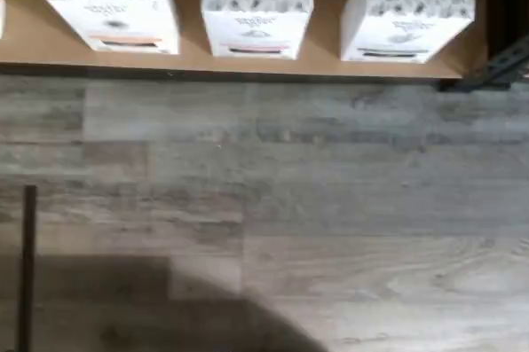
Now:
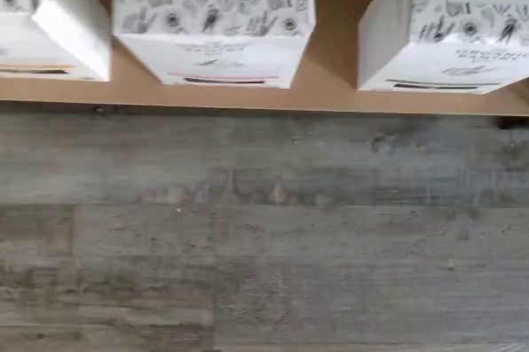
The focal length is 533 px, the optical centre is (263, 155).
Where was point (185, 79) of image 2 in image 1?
[229, 49]
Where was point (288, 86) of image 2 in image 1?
[294, 57]
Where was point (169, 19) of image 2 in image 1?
[233, 3]
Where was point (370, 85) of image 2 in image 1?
[348, 55]
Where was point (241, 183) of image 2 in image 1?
[262, 128]
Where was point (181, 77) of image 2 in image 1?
[228, 47]
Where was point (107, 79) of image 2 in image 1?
[177, 53]
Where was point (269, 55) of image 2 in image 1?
[286, 27]
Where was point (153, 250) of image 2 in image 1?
[201, 172]
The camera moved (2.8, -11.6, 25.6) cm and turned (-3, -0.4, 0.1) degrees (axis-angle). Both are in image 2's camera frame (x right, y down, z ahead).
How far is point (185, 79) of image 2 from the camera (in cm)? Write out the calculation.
Match in image 1: (229, 49)
Lens distortion: small
Corrected for the turn = (229, 49) rotated by (3, 0.4, -0.1) degrees = (232, 20)
Shift in y = 20 - 79 = -59 px
Pixels from centre = 20 - 155 = -135 px
Depth = (focal length × move down - pixels from centre × move ahead) / shift = (533 × (-11.6) - (-135) × 25.6) / (-59) = (-6182.8 - (-3456)) / (-59) = -2726.8 / (-59) = 46.2 cm
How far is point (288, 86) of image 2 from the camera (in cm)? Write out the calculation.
Match in image 1: (294, 57)
Lens distortion: small
Corrected for the turn = (294, 57) rotated by (3, 0.4, -0.1) degrees = (298, 28)
Shift in y = 28 - 86 = -58 px
Pixels from centre = 28 - 155 = -127 px
Depth = (focal length × move down - pixels from centre × move ahead) / shift = (533 × (-11.6) - (-127) × 25.6) / (-58) = (-6182.8 - (-3251.2)) / (-58) = -2931.6 / (-58) = 50.5 cm
